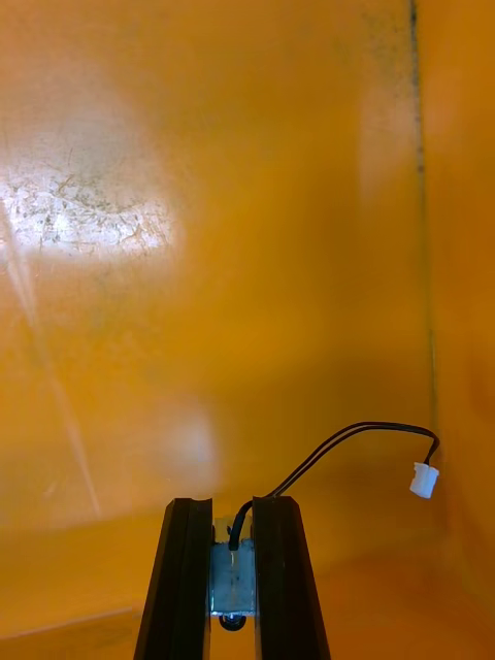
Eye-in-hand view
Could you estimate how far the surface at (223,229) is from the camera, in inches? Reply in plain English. From where the picture was taken, the surface at (223,229) is about 6 inches away.
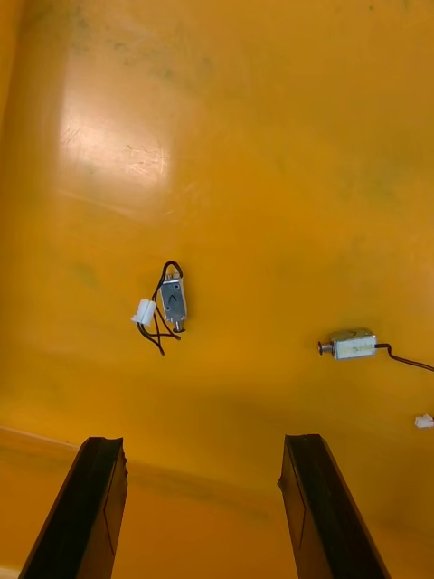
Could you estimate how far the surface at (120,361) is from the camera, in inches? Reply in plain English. From where the picture was taken, the surface at (120,361) is about 7 inches away.
